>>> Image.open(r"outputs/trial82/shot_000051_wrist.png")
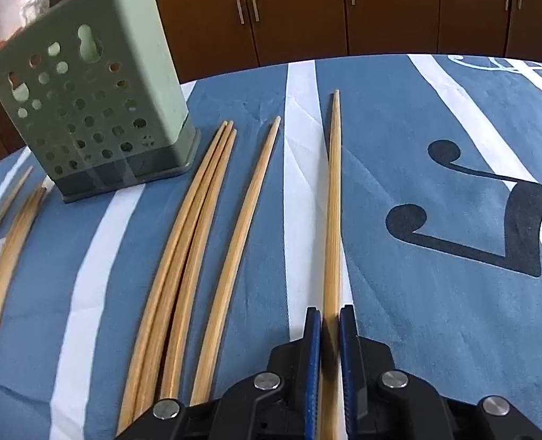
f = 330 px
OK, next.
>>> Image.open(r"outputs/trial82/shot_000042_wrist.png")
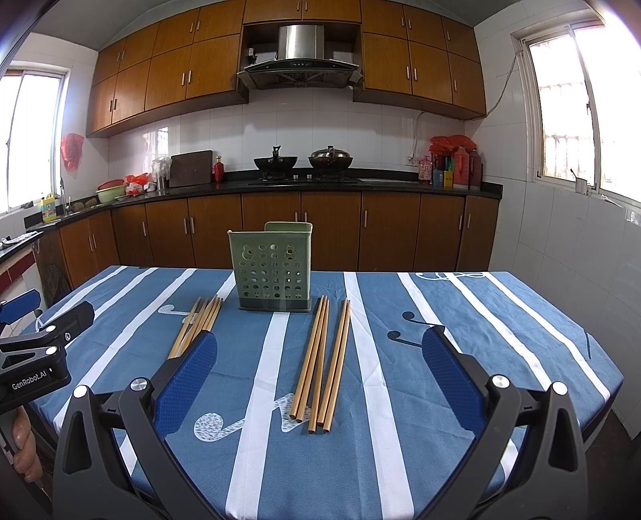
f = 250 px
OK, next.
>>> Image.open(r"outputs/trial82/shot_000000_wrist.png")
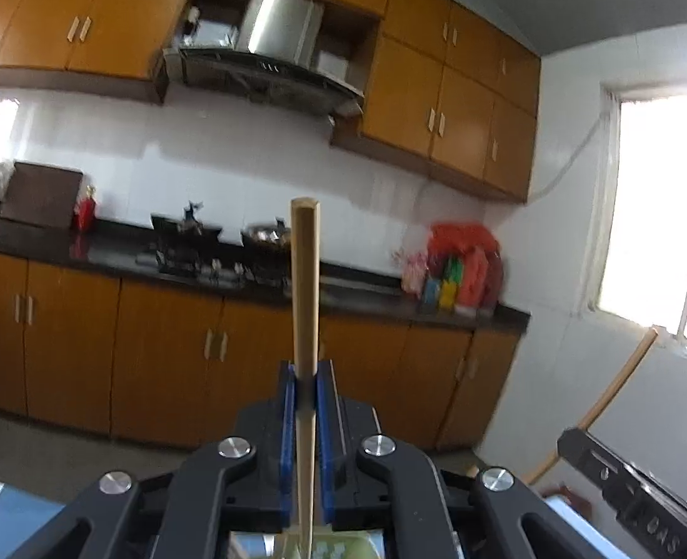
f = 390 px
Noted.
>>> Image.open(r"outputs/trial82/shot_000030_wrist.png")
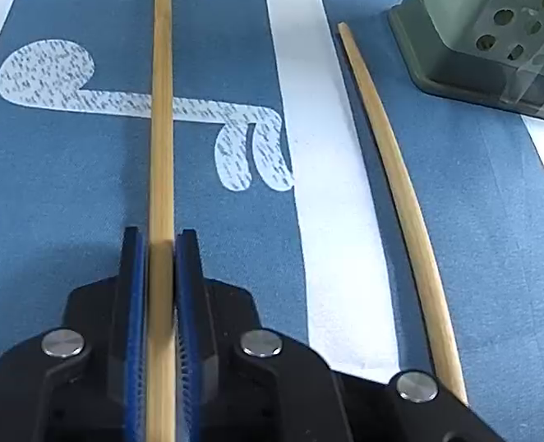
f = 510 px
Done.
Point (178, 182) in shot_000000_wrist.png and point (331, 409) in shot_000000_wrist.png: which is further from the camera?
Point (178, 182) in shot_000000_wrist.png.

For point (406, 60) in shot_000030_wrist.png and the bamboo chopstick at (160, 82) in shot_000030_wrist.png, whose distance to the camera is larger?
Point (406, 60) in shot_000030_wrist.png.

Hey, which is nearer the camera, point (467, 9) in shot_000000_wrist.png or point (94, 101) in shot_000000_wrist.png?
Point (94, 101) in shot_000000_wrist.png.

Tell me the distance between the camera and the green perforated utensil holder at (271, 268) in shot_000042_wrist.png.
39.3 cm.

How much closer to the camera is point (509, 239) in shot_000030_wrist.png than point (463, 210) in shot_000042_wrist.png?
138.5 cm.

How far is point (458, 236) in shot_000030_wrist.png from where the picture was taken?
17.3 cm.

